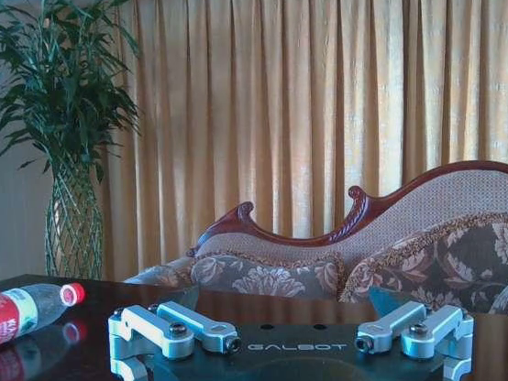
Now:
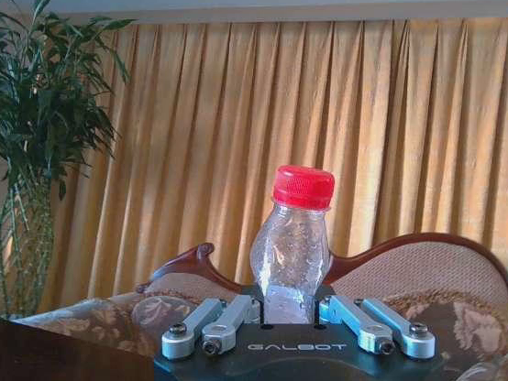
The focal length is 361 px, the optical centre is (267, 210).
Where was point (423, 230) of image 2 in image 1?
[451, 160]
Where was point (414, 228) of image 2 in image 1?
[442, 159]
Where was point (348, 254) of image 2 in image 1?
[381, 193]
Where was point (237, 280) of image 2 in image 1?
[276, 233]
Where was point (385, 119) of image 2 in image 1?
[402, 54]
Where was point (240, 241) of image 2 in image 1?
[273, 196]
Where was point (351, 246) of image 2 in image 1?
[382, 186]
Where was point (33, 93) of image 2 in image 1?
[56, 83]
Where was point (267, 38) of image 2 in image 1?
out of view
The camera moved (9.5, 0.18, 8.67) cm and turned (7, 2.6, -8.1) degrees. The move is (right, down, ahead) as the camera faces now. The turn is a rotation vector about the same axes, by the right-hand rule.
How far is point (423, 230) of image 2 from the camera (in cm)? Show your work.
In image 1: (451, 160)
Lens distortion: small
With the camera's turn undone = (451, 160) rotated by (-7, -2.6, 8.1) degrees = (432, 229)
Parallax in x = 432 - 423 = 9 px, too small to triangulate
Depth by eye ≈ 209.5 cm
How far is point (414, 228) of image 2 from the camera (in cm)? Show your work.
In image 1: (442, 159)
Lens distortion: small
With the camera's turn undone = (442, 159) rotated by (-7, -2.6, 8.1) degrees = (424, 227)
Parallax in x = 424 - 414 = 10 px
Pixels from centre = 424 - 267 = 157 px
Depth = (focal length × move right - pixels from centre × move ahead) / parallax = (361 × 9.5 - 157 × 8.67) / 10 = (3429.5 - 1361.19) / 10 = 2068.31 / 10 = 206.8 cm
